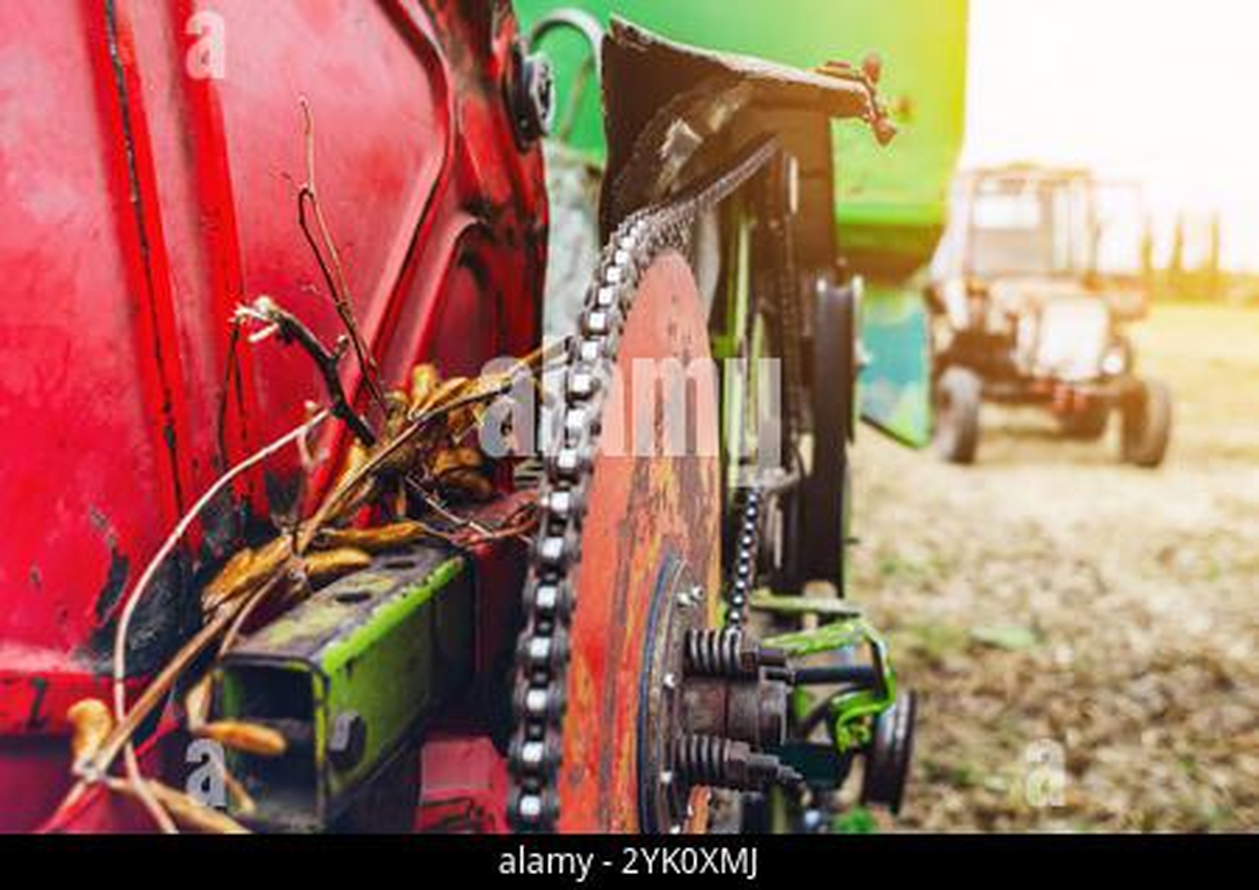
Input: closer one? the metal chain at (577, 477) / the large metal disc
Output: the metal chain
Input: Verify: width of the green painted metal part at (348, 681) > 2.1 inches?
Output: yes
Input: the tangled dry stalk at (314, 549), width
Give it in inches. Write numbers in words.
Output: four inches
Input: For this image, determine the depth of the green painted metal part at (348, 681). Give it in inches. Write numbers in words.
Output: thirty-one inches
